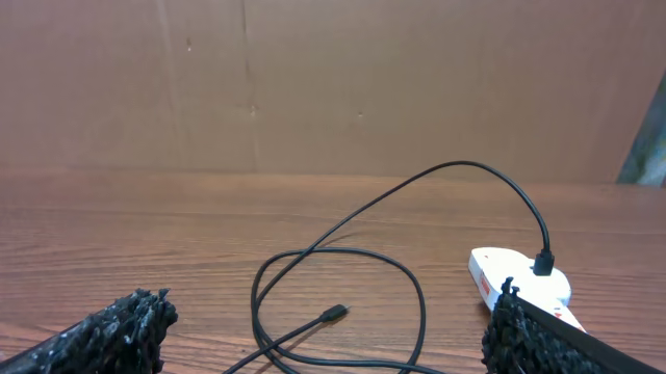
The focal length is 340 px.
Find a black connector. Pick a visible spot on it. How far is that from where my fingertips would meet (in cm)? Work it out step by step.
Where the fingertips would meet: at (329, 309), depth: about 9.5 cm
Black connector: at (544, 261), depth: about 28.8 cm
Ahead = object depth - fingertip depth = 28.8 - 9.5 = 19.3 cm
Right of the fingertips: about 18.5 cm
Down from the fingertips: about 3.0 cm
Distance = sqrt(ahead^2 + right^2 + down^2) = sqrt(19.3^2 + 18.5^2 + 3.0^2) = 26.9 cm
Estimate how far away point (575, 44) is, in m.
0.52
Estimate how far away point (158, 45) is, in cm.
56.5
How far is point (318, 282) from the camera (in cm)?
37.2
